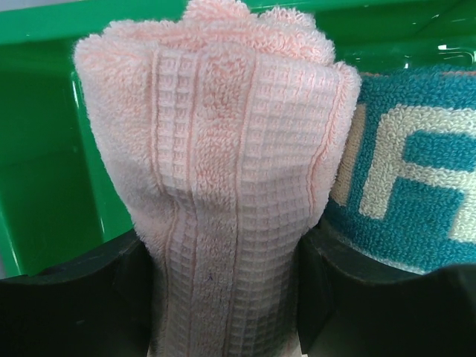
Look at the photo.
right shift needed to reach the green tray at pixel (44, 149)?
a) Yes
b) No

b) No

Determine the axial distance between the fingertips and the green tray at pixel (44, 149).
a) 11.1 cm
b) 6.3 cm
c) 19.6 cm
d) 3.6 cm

d) 3.6 cm

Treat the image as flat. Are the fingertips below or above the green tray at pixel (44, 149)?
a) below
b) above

a) below

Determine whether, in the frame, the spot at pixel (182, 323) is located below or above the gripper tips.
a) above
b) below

b) below

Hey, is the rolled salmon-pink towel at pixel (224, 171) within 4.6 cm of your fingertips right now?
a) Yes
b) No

b) No

